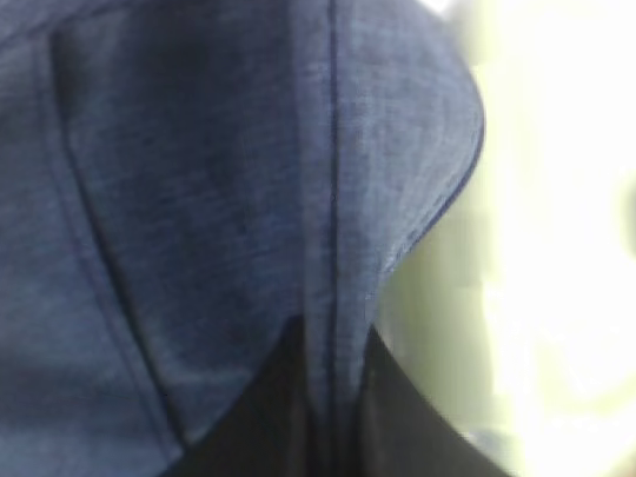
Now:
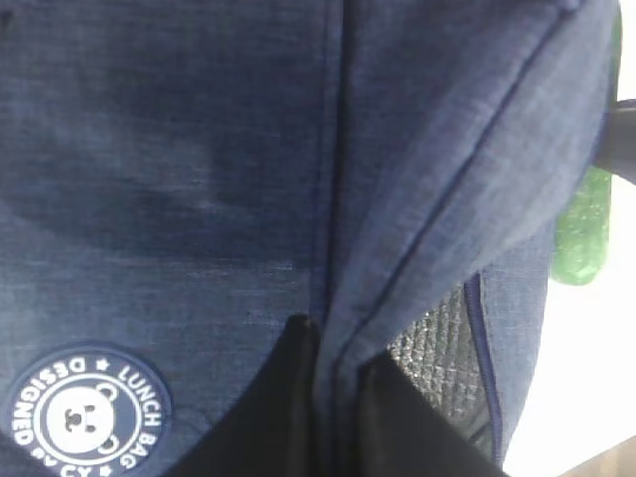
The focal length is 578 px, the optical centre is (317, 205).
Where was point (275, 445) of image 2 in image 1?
on the gripper
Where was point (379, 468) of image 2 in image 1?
on the gripper
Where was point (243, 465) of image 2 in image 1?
on the gripper
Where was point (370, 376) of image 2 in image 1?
on the gripper
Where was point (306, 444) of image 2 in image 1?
on the gripper
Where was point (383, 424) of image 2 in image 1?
on the gripper
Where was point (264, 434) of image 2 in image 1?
on the gripper
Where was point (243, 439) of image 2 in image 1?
on the gripper
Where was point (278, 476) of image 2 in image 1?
on the gripper
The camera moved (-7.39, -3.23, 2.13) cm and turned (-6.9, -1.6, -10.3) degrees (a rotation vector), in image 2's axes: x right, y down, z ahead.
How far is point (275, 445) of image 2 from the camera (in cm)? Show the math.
Match in image 1: it moves with the camera, so can't triangulate
Depth ≈ 7.4 cm
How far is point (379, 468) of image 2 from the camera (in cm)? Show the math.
Match in image 1: it moves with the camera, so can't triangulate
Depth ≈ 6.9 cm
